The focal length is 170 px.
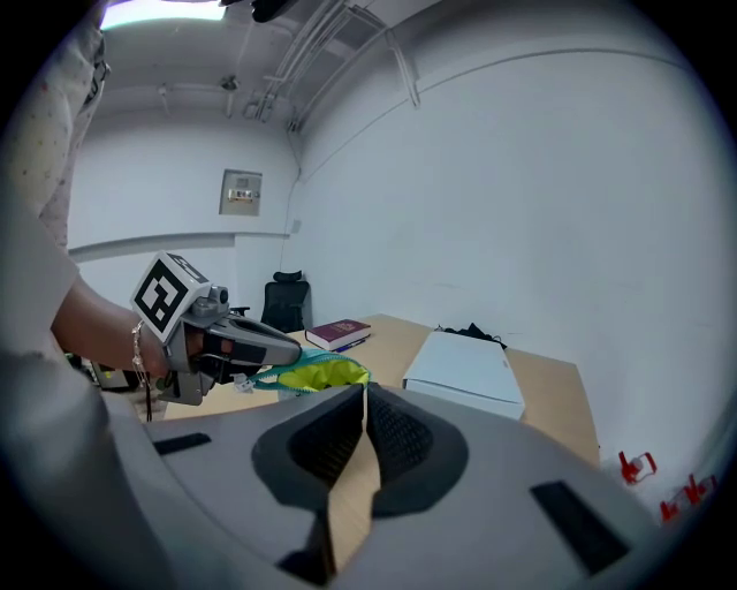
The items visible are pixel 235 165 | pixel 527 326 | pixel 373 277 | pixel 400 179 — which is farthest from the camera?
pixel 235 165

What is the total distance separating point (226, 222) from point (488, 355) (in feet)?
8.015

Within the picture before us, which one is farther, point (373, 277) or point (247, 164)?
point (247, 164)

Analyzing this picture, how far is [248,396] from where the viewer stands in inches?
12.58

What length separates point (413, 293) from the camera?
900 mm

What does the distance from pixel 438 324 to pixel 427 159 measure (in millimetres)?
836

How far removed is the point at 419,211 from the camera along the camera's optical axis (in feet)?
2.652

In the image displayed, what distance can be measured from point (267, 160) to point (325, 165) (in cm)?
93.3

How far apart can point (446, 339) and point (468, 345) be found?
2.84 inches

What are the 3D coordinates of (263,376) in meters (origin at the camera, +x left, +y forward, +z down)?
(0.124, 0.180, 0.093)

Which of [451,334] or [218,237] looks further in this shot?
[218,237]

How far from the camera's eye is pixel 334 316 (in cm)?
153.5

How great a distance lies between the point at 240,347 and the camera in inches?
5.89

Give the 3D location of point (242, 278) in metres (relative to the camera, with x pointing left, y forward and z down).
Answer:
(1.445, 1.761, -0.234)

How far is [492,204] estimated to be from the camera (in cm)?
55.5

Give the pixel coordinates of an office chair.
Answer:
(280, 301)

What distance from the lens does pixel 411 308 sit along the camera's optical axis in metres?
0.921

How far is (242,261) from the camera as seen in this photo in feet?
5.715
